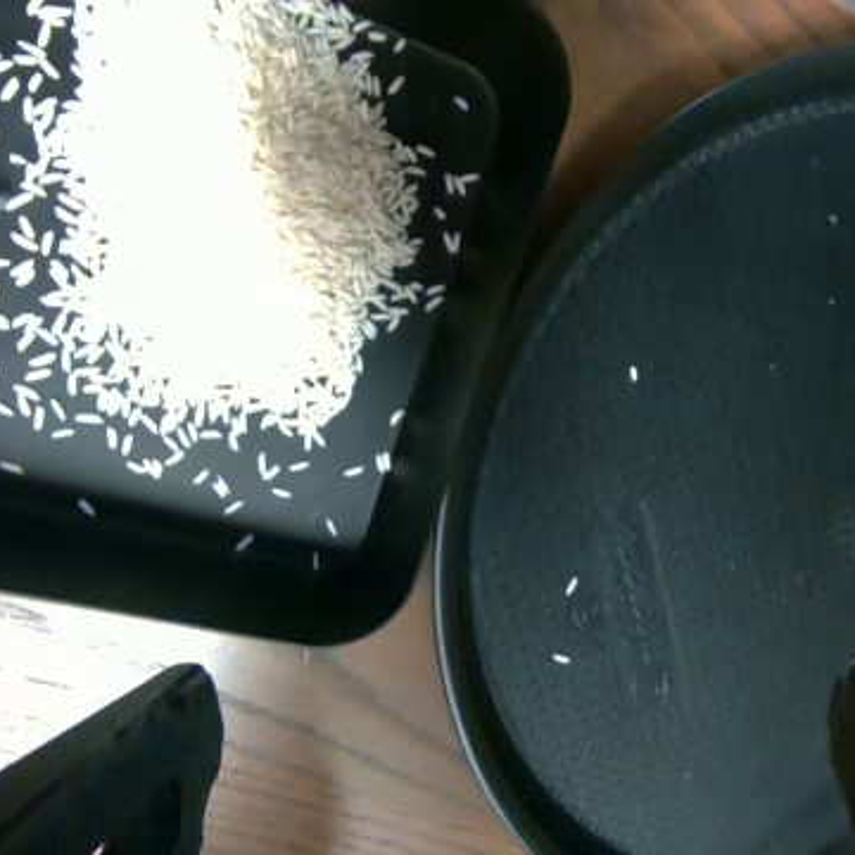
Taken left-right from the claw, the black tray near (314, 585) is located three inches left.
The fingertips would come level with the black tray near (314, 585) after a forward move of five inches.
